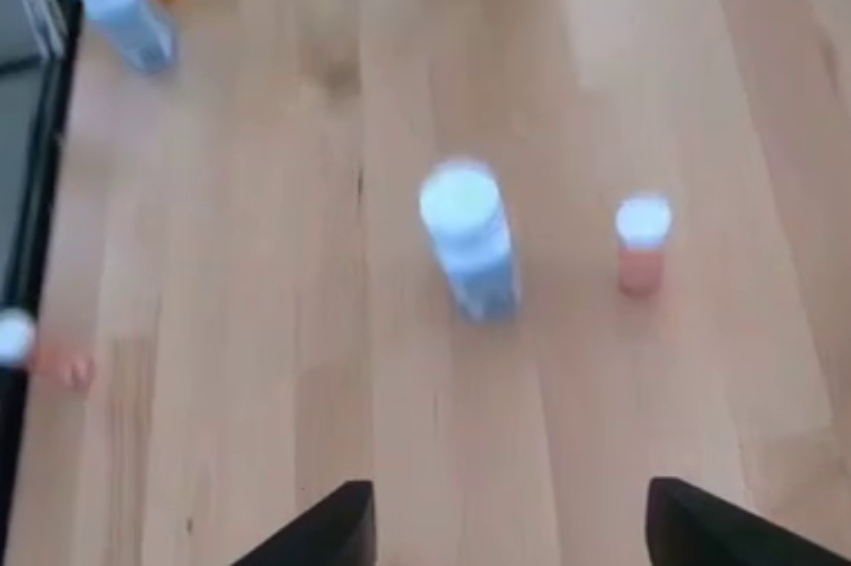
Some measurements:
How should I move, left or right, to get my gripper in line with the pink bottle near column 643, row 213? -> Right
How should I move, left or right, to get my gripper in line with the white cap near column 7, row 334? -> Left
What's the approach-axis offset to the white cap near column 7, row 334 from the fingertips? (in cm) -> 29.8cm
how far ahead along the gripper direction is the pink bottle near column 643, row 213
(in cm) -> 25.8cm
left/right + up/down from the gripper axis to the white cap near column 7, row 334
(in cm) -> 26.1cm to the left; 5.9cm down
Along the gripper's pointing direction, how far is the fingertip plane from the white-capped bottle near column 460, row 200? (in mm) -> 260mm
